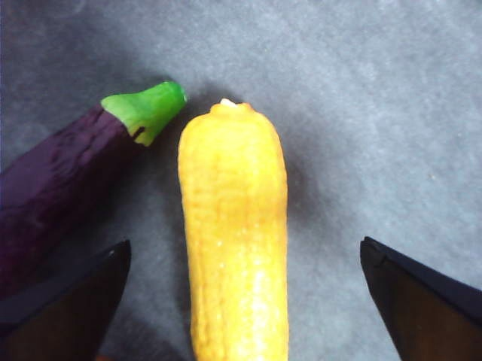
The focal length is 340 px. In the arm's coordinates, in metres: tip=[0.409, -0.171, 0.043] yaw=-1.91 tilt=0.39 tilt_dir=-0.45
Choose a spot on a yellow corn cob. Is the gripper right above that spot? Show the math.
Yellow corn cob: pixel (235, 233)
Going straight down, the gripper lands at: (246, 250)
Offset right in the picture: about -0.004 m
Offset up in the picture: about 0.007 m
Picture right, in the arm's axes = (cos(yaw), sin(yaw)) = (cos(-1.91), sin(-1.91)) = (-0.333, -0.943)
Picture up, in the arm's axes = (-sin(yaw), cos(yaw)) = (0.943, -0.333)
Move = offset right * picture right + offset up * picture up = -0.004 * (-0.333, -0.943) + 0.007 * (0.943, -0.333) = (0.008, 0.001) m
Target = tip + move = (0.409, -0.171) + (0.008, 0.001) = (0.417, -0.170) m
Length of the move = sqrt(0.008^2 + 0.001^2) = 0.008 m
Lined up (within 0.02 m)? 0.008 < 0.02, so yes
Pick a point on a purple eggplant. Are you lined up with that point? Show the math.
Purple eggplant: pixel (68, 174)
Going straight down, the gripper lands at: (246, 250)
Offset right in the picture: about -0.068 m
Offset up in the picture: about 0.030 m
Picture right, in the arm's axes = (cos(yaw), sin(yaw)) = (cos(-1.91), sin(-1.91)) = (-0.333, -0.943)
Picture up, in the arm's axes = (-sin(yaw), cos(yaw)) = (0.943, -0.333)
Move = offset right * picture right + offset up * picture up = -0.068 * (-0.333, -0.943) + 0.030 * (0.943, -0.333) = (0.051, 0.054) m
Target = tip + move = (0.409, -0.171) + (0.051, 0.054) = (0.460, -0.117) m
Length of the move = sqrt(0.051^2 + 0.054^2) = 0.074 m
Lined up (within 0.02 m)? 0.074 >= 0.02, so no
